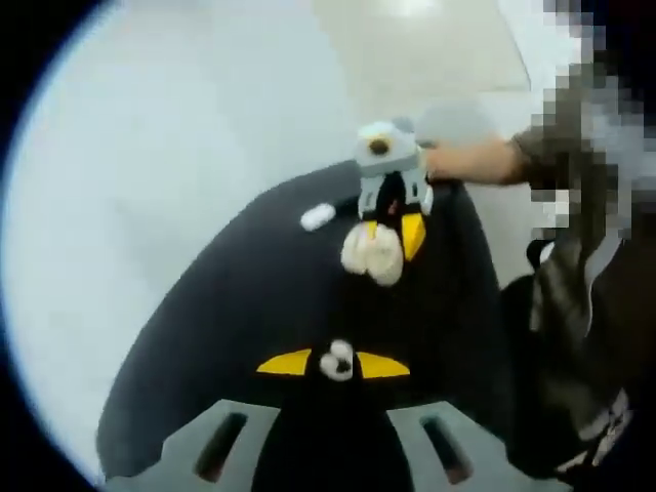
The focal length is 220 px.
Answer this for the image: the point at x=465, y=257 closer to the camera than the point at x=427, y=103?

yep

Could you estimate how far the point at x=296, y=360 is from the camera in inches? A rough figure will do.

4

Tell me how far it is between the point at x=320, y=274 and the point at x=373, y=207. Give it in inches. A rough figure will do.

4

